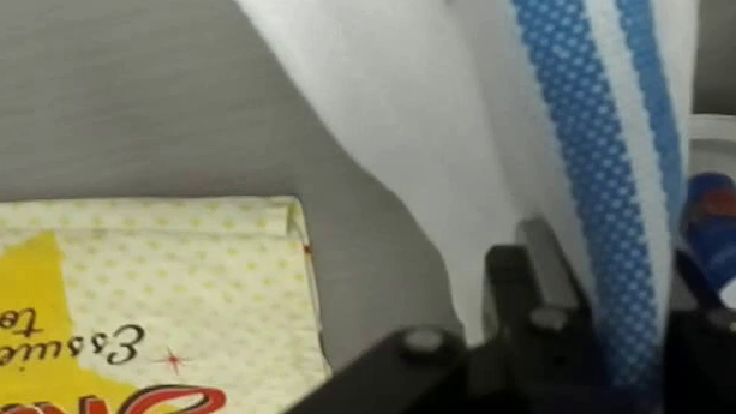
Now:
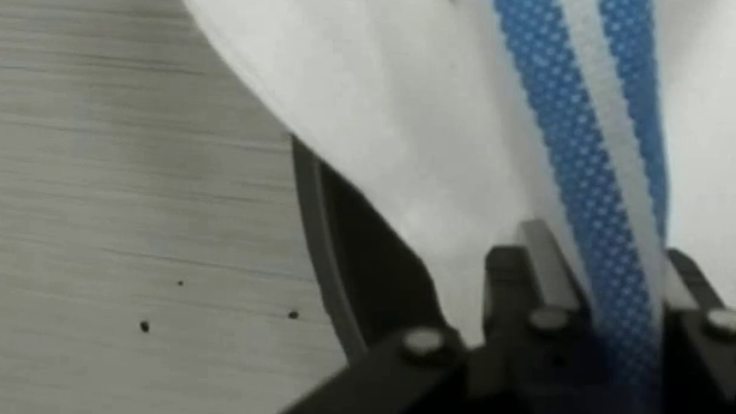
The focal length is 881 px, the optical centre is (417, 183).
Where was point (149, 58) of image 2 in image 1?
out of view
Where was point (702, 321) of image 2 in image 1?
on the gripper
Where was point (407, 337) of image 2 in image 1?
on the gripper
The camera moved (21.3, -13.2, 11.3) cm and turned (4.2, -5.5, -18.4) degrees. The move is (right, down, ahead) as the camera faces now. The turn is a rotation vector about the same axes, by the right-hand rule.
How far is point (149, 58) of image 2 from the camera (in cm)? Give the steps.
Match in image 1: out of view, so can't triangulate
Depth by eye ~ 25.5 cm
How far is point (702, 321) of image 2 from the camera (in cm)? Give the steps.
Match in image 1: it moves with the camera, so can't triangulate
Depth by eye ~ 13.1 cm
